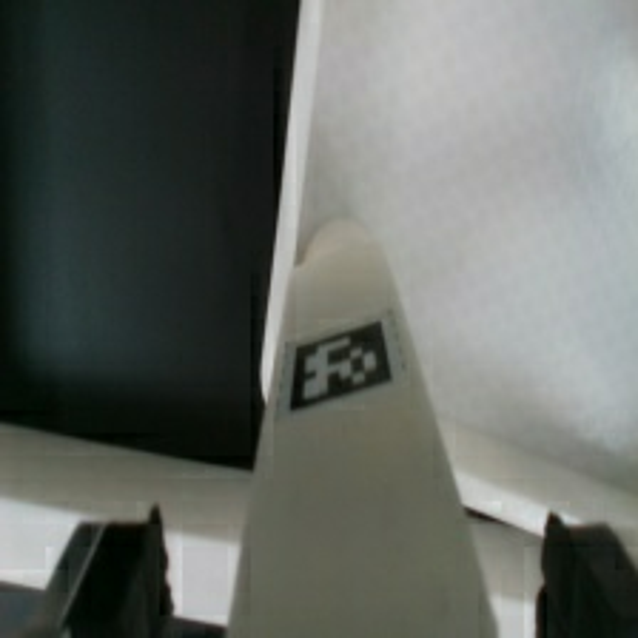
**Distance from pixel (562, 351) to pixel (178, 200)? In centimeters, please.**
15.4 cm.

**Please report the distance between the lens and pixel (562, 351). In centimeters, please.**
17.9 cm.

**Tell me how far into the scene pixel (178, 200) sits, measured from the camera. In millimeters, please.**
172 mm.

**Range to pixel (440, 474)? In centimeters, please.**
7.2 cm.

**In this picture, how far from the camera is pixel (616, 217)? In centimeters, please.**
17.0 cm.

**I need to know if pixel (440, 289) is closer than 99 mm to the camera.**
No.

